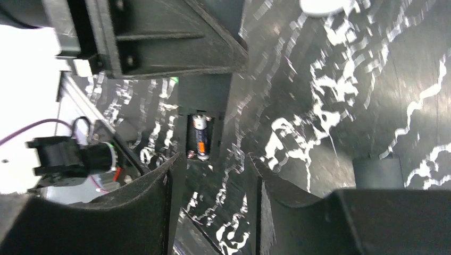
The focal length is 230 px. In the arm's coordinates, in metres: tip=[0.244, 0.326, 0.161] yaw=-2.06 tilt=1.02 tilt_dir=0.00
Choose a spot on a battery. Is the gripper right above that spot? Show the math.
Battery: at (199, 119)
Spot straight below the gripper: (293, 143)
Gap right in the picture ≈ -0.029 m
Gap up in the picture ≈ 0.025 m
Picture right, in the arm's axes = (cos(yaw), sin(yaw)) = (cos(-2.06), sin(-2.06)) = (-0.470, -0.883)
Picture up, in the arm's axes = (-sin(yaw), cos(yaw)) = (0.883, -0.470)
Move = gap right · picture right + gap up · picture up = -0.029 · (-0.470, -0.883) + 0.025 · (0.883, -0.470) = (0.036, 0.014) m
New position = tip + move = (0.244, 0.326) + (0.036, 0.014) = (0.280, 0.340) m
Distance to move = √(0.036² + 0.014²) = 0.039 m
Lined up (within 0.02 m)? 0.039 ≥ 0.02, so no
